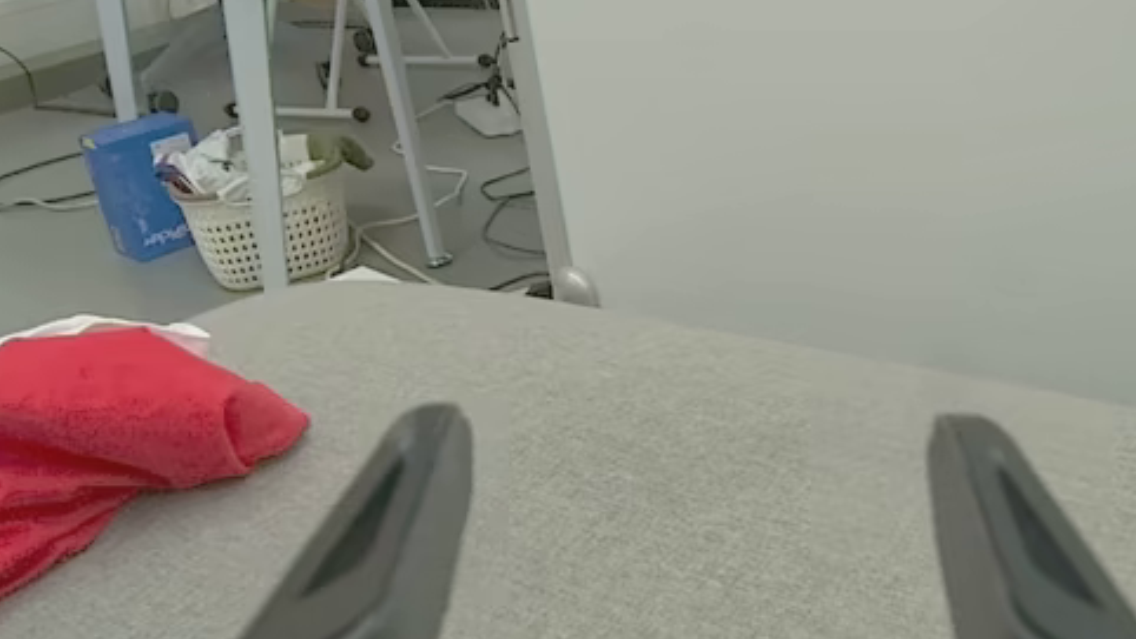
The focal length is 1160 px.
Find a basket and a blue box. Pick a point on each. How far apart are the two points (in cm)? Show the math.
Basket: at (319, 203), depth ~ 160.3 cm
Blue box: at (130, 145), depth ~ 172.4 cm
Gap in the image plane ~ 33.3 cm
Depth gap = 172.4 - 160.3 = 12.1 cm
Total distance = sqrt(gap in the image plane**2 + depth gap**2) = sqrt(33.3**2 + 12.1**2) = 35.4 cm
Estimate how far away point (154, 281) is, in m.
1.701
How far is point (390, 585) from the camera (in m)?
0.087
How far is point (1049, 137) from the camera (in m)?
0.615
